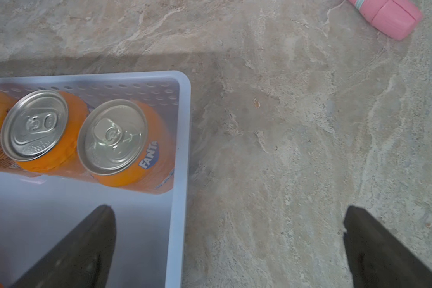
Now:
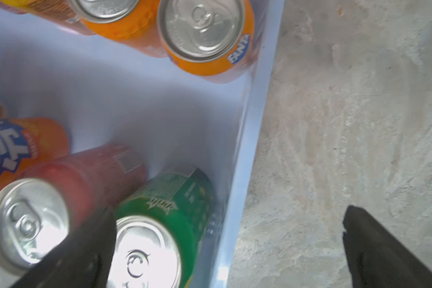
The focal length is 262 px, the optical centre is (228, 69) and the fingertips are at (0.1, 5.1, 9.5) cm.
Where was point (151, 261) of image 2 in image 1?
out of view
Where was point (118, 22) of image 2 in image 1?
[45, 156]
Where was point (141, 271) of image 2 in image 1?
out of view
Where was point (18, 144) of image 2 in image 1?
out of view
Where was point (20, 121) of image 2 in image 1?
out of view
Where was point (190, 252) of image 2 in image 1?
out of view
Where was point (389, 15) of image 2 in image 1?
[296, 98]
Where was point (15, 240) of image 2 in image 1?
out of view
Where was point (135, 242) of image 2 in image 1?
out of view
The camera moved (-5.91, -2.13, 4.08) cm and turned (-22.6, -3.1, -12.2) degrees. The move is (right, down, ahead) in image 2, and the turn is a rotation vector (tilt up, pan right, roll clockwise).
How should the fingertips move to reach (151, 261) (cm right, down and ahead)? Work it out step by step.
In image 1: out of view, so can't triangulate
Depth by eye ≈ 15.3 cm
Right of the camera ≈ -4.5 cm
Down from the camera ≈ 10.5 cm
From the fingertips = (right, down, depth) - fingertips = (-4.5, 10.5, 15.3) - (0.1, 5.1, 9.5) = (-4.6, 5.4, 5.8) cm
Between the fingers? no
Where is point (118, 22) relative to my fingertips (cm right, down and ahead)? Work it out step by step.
In image 1: (45, 156)
Lens distortion: small
Corrected for the turn = (45, 156) rotated by (22.6, 3.1, 12.2) degrees = (66, 13)
Disparity in x = 66 - 118 = -52 px
Pixels from centre = 66 - 228 = -162 px
Depth = (focal length * move right - pixels from centre * move ahead) / disparity = (262 * (-5.91) - (-162) * 4.08) / (-52) = (-1548.42 - (-660.96)) / (-52) = -887.46 / (-52) = 17.1 cm
Right of the camera ≈ -7.2 cm
Down from the camera ≈ -2.9 cm
From the fingertips = (right, down, depth) - fingertips = (-7.2, -2.9, 17.1) - (0.1, 5.1, 9.5) = (-7.3, -8.0, 7.6) cm
Between the fingers? no
